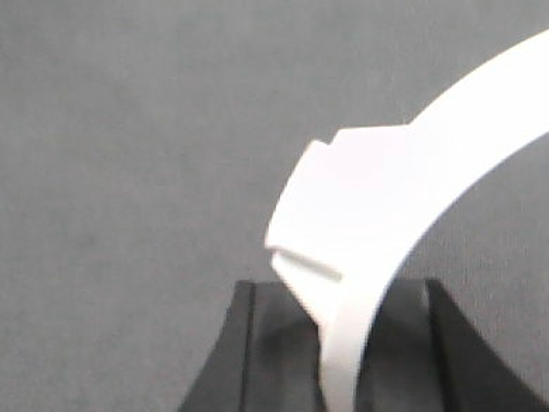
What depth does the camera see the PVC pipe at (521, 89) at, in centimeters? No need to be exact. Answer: Maybe 10 cm.
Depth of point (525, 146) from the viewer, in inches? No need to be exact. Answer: Depth: 20 in.
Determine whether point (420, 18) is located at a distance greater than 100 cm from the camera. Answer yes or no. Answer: no
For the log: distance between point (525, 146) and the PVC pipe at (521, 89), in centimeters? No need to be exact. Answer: Around 43 cm.
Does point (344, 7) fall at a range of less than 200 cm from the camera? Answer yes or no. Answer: yes
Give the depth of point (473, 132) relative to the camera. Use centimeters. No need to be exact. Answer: Its depth is about 10 cm.
